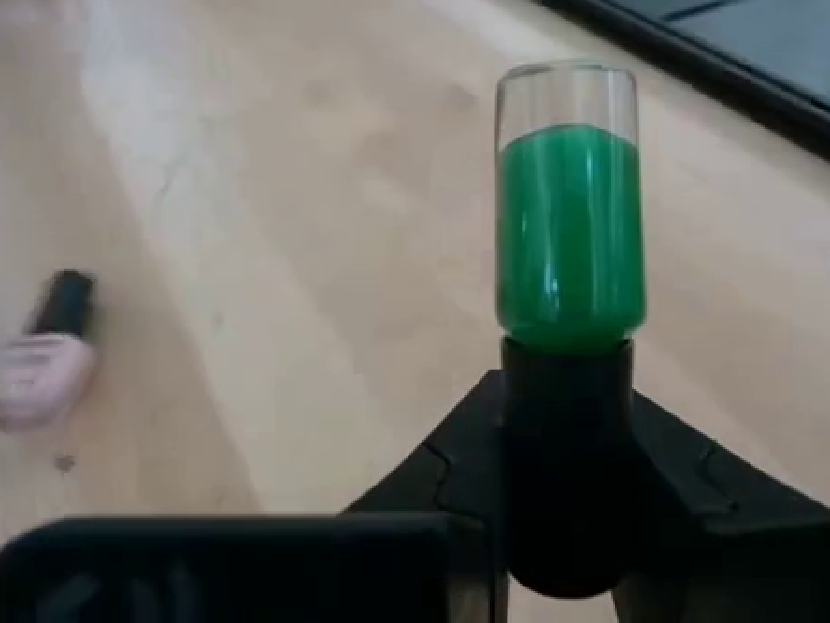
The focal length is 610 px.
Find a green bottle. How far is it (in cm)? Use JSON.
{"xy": [567, 156], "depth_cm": 7.3}
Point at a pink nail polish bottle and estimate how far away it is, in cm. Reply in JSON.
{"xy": [47, 360], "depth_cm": 19.4}
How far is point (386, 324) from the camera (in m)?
0.225
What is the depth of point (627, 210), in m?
0.073
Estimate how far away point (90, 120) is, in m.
0.324
